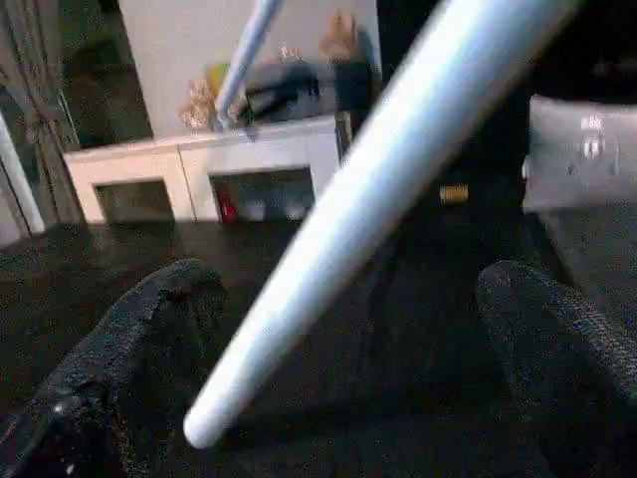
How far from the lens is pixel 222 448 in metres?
0.283

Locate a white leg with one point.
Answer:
[369, 189]
